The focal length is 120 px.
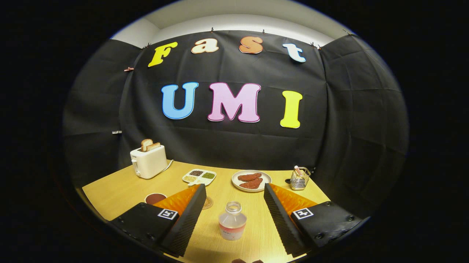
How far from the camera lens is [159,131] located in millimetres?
774

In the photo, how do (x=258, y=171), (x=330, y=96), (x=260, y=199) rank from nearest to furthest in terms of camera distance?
(x=260, y=199) → (x=258, y=171) → (x=330, y=96)

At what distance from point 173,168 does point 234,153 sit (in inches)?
16.29

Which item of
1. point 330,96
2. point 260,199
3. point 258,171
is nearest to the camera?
point 260,199

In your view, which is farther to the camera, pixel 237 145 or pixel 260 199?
pixel 237 145

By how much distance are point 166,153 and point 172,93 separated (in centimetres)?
51.9

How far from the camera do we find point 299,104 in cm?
74.2

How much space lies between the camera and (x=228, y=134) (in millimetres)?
773

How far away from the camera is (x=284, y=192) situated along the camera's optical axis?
4.35 inches

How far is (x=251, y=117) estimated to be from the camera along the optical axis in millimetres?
756

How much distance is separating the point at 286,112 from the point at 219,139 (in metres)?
0.488

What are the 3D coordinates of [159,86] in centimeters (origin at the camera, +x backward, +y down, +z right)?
(-72.6, -44.8, -61.4)

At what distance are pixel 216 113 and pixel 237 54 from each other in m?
0.552

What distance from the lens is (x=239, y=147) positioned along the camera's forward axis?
783mm

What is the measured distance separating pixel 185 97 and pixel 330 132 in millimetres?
1114

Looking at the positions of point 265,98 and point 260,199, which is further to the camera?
point 265,98

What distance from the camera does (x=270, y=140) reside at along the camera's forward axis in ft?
2.540

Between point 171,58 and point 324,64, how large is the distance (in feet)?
4.487

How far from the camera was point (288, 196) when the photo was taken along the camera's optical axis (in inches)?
3.97

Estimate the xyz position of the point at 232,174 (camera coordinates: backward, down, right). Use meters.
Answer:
(-0.617, 0.239, -0.028)

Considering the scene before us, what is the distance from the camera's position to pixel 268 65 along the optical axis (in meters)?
0.709

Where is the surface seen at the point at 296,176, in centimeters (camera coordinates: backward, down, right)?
(-45.1, 19.8, 25.8)

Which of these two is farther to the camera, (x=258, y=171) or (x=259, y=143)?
(x=259, y=143)
